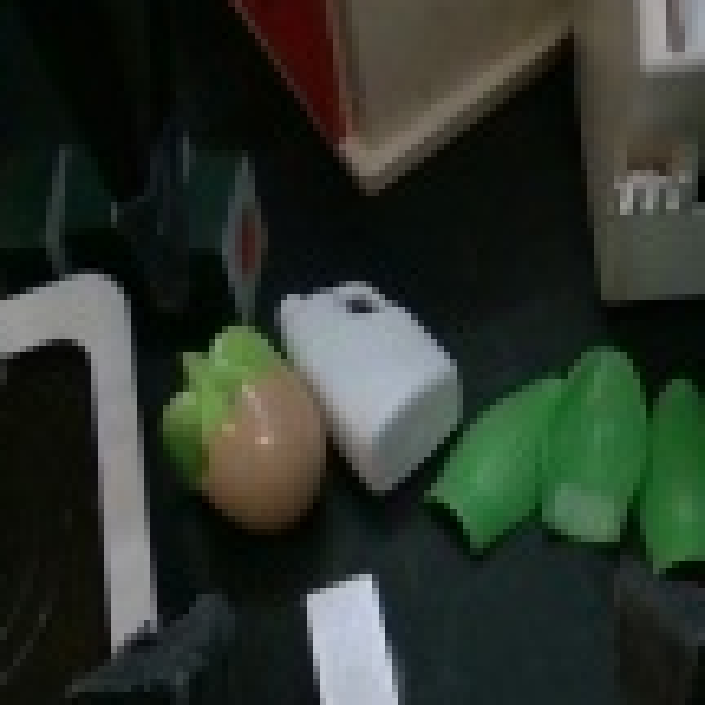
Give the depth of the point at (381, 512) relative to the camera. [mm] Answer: 341 mm.
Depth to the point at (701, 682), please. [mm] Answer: 113 mm.
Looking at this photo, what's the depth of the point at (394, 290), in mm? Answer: 387 mm.
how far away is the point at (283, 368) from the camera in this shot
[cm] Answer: 33.7 cm.
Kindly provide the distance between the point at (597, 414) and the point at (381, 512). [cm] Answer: 7.5 cm.
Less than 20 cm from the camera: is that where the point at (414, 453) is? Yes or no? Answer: No.
